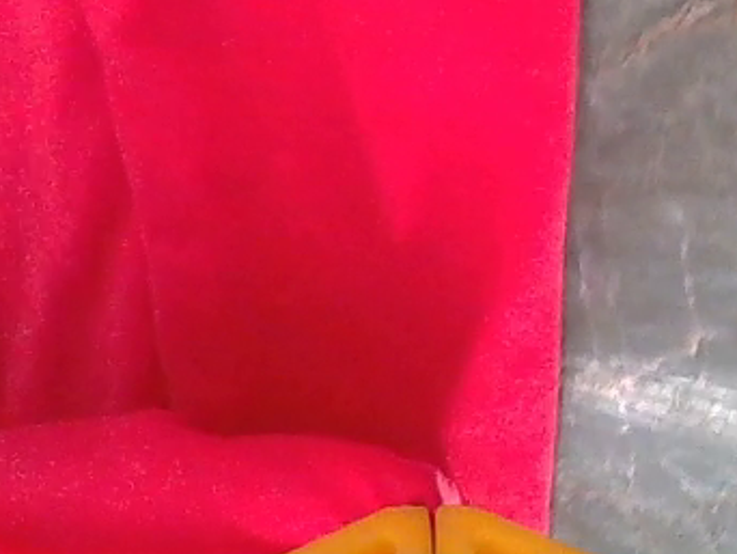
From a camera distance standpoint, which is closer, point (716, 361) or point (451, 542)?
point (451, 542)

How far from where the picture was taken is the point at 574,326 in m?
0.18

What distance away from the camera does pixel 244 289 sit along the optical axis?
0.21 meters

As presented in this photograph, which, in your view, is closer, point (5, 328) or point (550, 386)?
point (550, 386)

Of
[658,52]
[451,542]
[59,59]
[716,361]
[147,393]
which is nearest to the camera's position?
[451,542]

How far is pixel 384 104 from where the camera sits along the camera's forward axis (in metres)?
0.17

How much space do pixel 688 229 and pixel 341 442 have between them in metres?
0.09

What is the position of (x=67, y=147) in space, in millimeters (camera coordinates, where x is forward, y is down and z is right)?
(211, -32, -73)

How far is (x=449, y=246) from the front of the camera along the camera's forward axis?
0.594 ft

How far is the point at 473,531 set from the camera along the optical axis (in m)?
0.09

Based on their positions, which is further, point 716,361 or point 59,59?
point 59,59

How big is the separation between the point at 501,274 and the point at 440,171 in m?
0.03

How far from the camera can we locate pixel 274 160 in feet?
0.62

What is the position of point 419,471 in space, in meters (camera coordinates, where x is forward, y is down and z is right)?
(0.197, 0.045, 0.012)

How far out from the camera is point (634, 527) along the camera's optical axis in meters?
0.20

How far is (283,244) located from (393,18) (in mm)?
59

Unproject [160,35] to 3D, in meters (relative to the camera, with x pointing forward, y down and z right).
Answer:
(0.182, -0.052, -0.044)

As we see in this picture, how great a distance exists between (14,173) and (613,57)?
153 mm

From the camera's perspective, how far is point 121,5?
0.18 m

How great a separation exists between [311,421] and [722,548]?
10.1 centimetres

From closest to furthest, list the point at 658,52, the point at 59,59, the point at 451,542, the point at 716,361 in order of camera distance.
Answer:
the point at 451,542
the point at 658,52
the point at 716,361
the point at 59,59

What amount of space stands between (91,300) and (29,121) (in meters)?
0.05

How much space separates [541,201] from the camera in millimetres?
170
